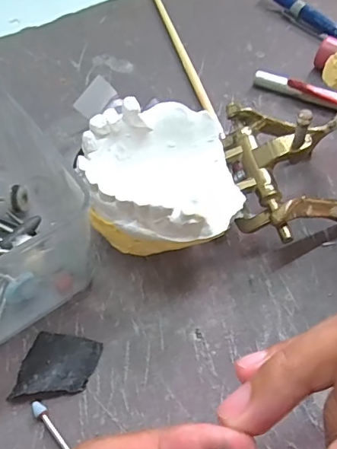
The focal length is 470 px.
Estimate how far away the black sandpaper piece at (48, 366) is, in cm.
18.5
